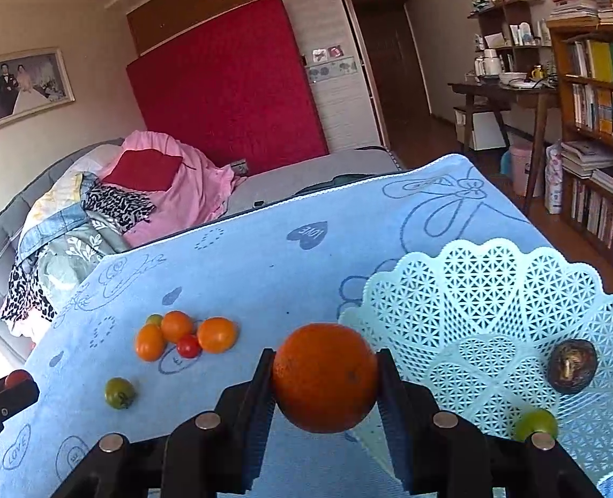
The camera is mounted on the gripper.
- How far off is the dark brown fruit at (572, 361) from the orange at (326, 377)?
a) 2.6 centimeters
b) 4.9 centimeters
c) 9.4 centimeters
d) 18.0 centimeters
- d) 18.0 centimeters
- What distance separates the pale lattice basket at (488, 290) from the camera?
a) 38.8 centimeters
b) 15.3 centimeters
c) 24.4 centimeters
d) 61.9 centimeters
- c) 24.4 centimeters
- please estimate depth for pixel (86, 234)
a) 175.6 centimeters
b) 289.8 centimeters
c) 64.5 centimeters
d) 106.5 centimeters
- d) 106.5 centimeters
